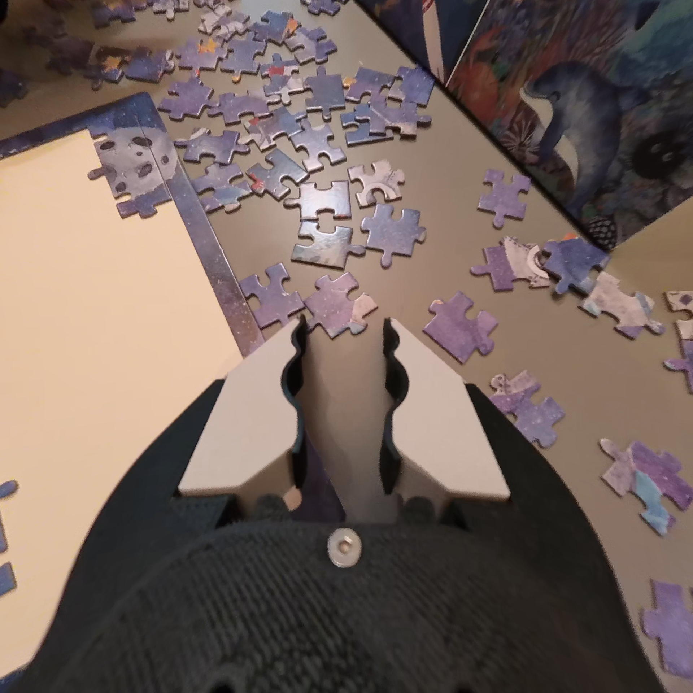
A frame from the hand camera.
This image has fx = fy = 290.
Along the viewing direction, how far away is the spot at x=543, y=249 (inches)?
6.6

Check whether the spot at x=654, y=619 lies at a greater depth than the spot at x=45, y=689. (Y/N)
Y.

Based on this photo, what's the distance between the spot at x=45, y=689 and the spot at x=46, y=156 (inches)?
10.8

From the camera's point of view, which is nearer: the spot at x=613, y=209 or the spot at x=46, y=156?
spot at x=613, y=209

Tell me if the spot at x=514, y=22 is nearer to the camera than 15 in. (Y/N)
Y.

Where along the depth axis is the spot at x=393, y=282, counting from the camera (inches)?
6.4

